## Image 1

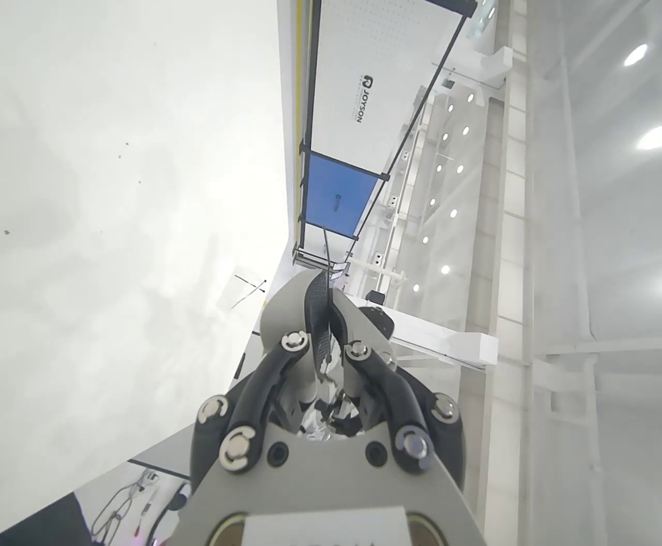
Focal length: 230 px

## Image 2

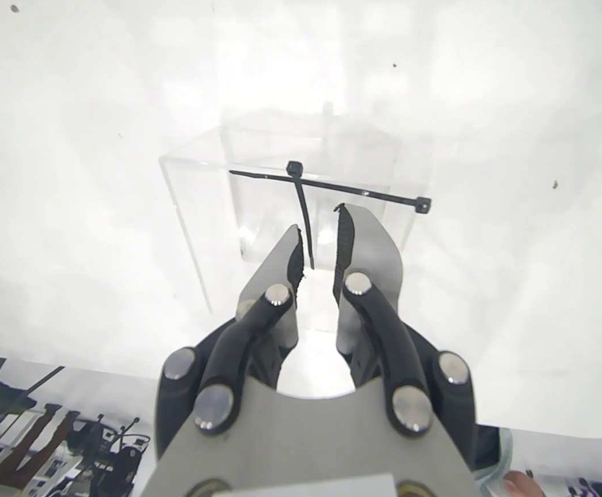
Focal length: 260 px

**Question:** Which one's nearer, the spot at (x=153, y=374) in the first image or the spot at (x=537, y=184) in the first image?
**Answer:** That would be the spot at (x=153, y=374) in the first image.

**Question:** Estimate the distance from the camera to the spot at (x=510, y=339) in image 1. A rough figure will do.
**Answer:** Its depth is about 2.8 meters.

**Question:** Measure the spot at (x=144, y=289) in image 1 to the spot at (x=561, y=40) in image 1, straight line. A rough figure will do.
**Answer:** 5.9 meters or so.

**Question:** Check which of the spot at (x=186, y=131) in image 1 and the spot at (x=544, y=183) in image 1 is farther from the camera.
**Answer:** The more distant is the spot at (x=544, y=183) in image 1.

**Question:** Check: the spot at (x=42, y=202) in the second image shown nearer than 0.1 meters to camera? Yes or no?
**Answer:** No

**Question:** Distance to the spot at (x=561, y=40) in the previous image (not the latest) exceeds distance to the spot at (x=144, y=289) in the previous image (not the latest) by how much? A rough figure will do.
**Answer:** About 3.1 meters further away.

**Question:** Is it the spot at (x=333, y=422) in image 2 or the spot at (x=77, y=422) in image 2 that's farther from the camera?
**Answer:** The spot at (x=77, y=422) in image 2 is deeper.

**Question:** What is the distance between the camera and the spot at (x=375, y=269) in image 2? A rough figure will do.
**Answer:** 0.1 meters from the camera.

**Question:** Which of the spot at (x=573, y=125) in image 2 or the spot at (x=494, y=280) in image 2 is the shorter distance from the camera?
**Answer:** Going with the spot at (x=573, y=125) in image 2.

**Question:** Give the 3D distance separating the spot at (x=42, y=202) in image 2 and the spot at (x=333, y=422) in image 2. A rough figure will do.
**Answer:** Just about 0.2 meters.

